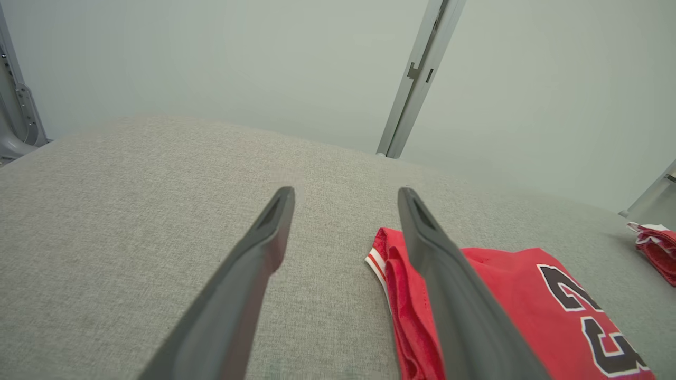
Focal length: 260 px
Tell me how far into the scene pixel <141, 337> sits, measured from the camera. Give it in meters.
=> About 0.151 m.
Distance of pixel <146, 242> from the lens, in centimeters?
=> About 20.1 cm.
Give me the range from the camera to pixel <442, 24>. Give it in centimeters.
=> About 58.7 cm.
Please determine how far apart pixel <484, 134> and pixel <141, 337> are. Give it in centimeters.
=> About 83.8 cm.
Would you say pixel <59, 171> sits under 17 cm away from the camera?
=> No.
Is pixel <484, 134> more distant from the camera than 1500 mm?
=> No.
